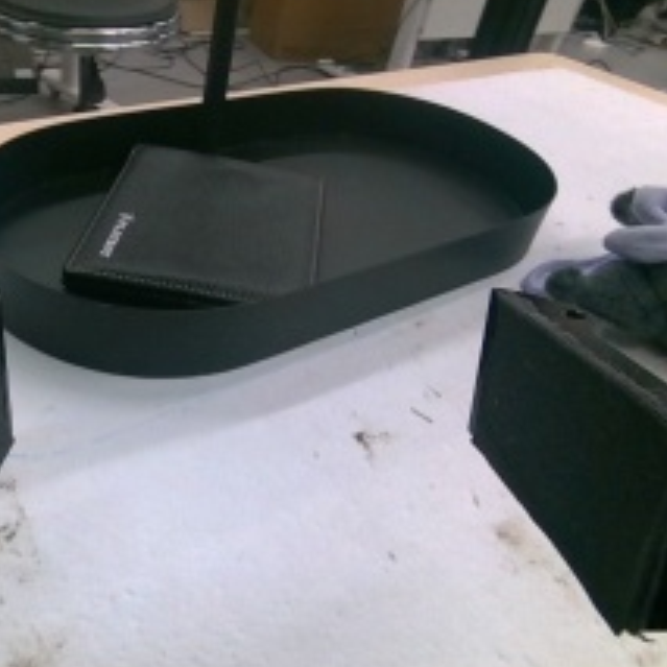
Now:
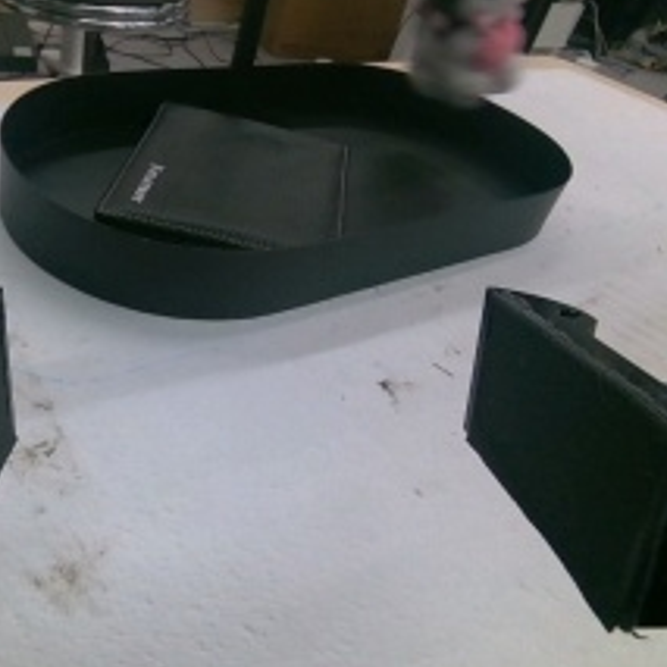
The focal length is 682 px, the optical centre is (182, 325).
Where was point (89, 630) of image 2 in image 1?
out of view
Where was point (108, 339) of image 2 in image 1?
[74, 406]
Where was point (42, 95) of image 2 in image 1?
[10, 149]
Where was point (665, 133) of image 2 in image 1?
[663, 130]
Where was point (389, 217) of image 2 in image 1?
[370, 249]
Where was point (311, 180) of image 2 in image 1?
[286, 218]
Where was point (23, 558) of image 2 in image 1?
out of view
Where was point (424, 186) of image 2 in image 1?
[407, 211]
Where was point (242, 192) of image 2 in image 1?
[214, 237]
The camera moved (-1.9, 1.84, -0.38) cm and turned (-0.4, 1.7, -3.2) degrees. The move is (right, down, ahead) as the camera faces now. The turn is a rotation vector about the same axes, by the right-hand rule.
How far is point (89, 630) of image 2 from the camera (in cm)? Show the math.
Match in image 1: out of view, so can't triangulate
Depth ≈ 15.2 cm
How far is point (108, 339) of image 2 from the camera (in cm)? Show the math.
Match in image 1: (74, 406)
Lens distortion: small
With the camera's turn undone = (74, 406) rotated by (0.4, -1.7, 3.2) degrees = (49, 395)
Disparity in x = 49 - 108 = -59 px
Pixels from centre = 49 - 182 = -133 px
Depth = (focal length · move right - pixels from centre · move ahead) / disparity = (682 · (-1.9) - (-133) · (-0.38)) / (-59) = (-1295.8 - 50.54) / (-59) = -1346.34 / (-59) = 22.8 cm
